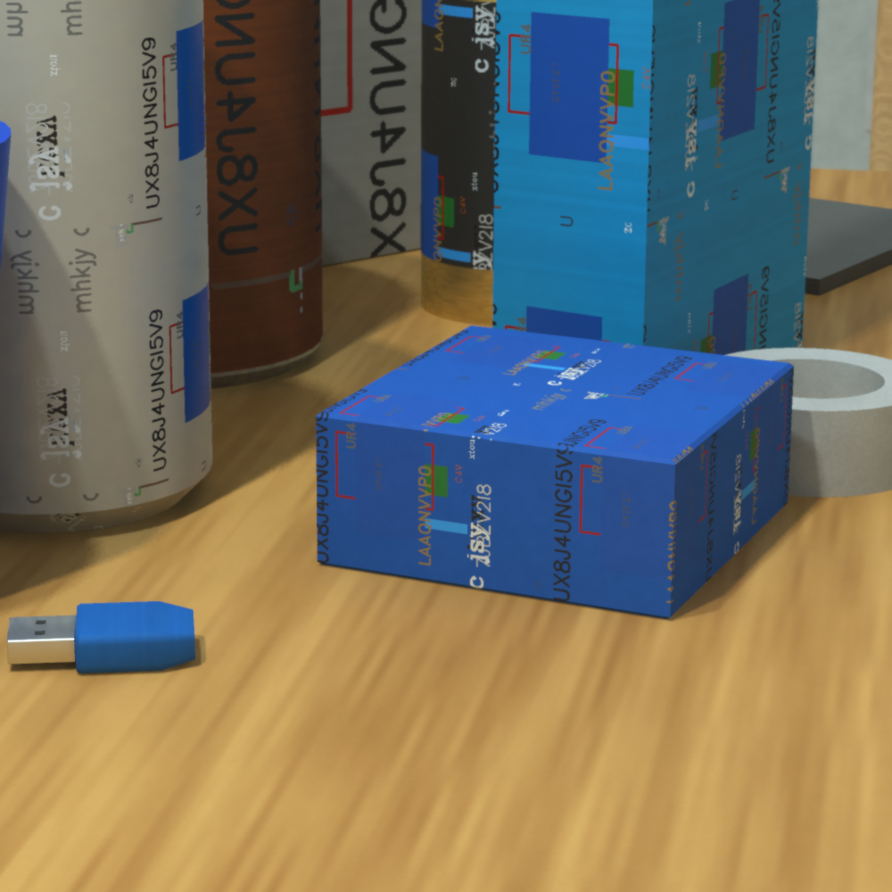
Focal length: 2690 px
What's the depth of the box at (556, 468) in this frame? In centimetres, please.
50.0 cm

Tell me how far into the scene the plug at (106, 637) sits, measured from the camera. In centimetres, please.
47.0 cm

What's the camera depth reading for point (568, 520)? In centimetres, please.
50.2 cm

